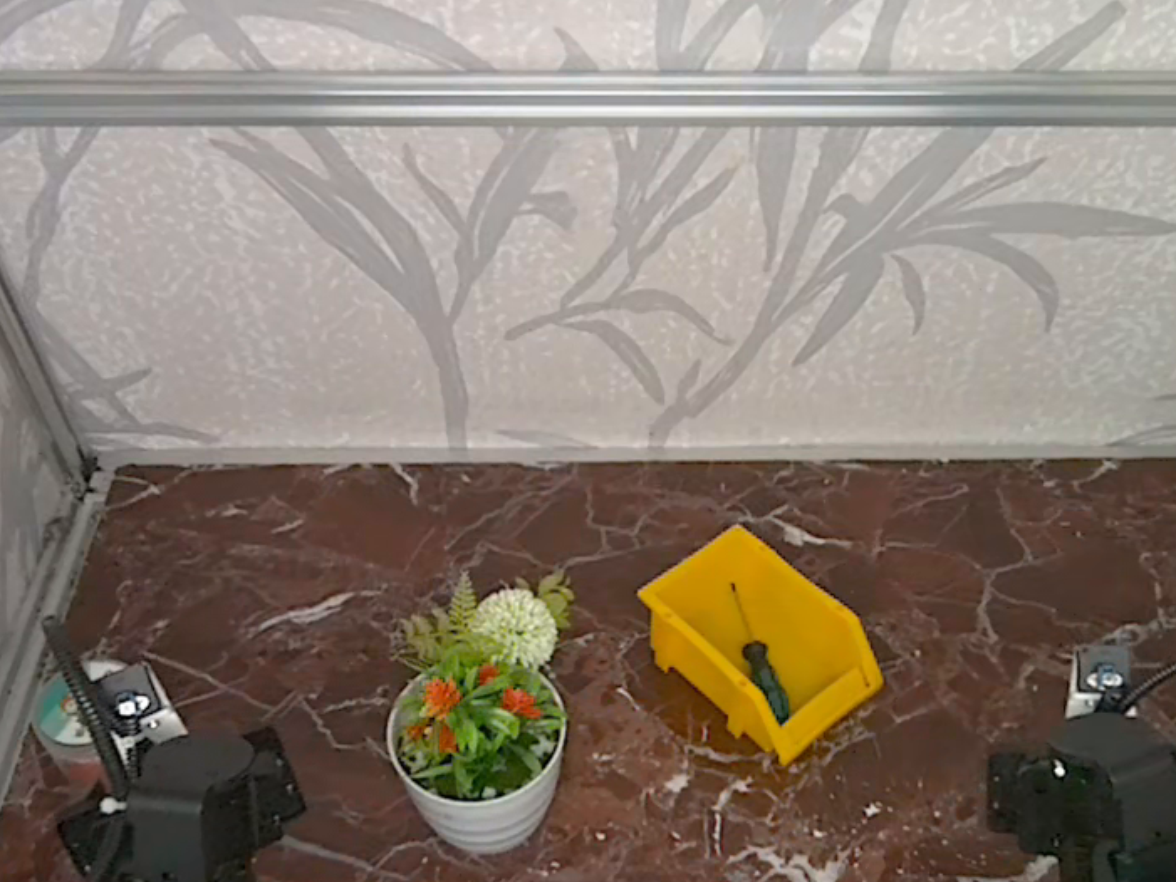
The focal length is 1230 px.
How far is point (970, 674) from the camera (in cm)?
107.6
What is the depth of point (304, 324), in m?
1.158
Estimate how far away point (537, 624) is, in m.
0.915
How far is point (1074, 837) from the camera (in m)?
0.703
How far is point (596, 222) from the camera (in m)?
1.076
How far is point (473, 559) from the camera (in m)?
1.160
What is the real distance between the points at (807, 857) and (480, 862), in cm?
25.5
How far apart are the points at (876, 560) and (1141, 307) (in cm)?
34.3
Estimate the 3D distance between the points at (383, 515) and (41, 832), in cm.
41.4
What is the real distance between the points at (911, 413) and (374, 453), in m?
0.546
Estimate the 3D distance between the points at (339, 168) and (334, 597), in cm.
37.4
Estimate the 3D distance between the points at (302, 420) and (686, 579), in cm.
45.1
